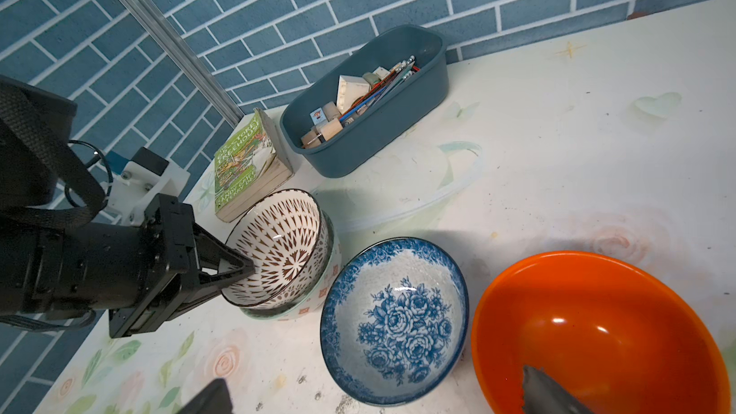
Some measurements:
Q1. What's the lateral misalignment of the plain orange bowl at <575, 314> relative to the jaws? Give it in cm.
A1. Right 13.7 centimeters.

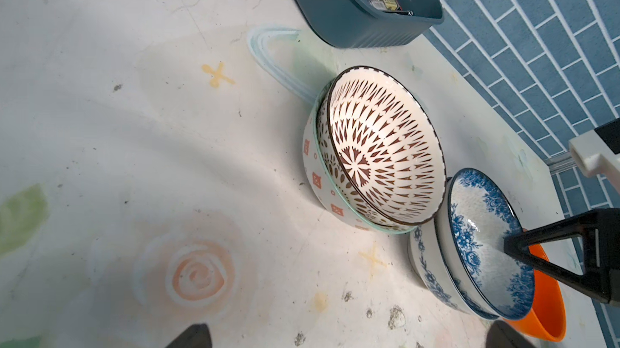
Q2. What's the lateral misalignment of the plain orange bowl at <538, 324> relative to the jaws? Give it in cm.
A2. Right 18.0 centimeters.

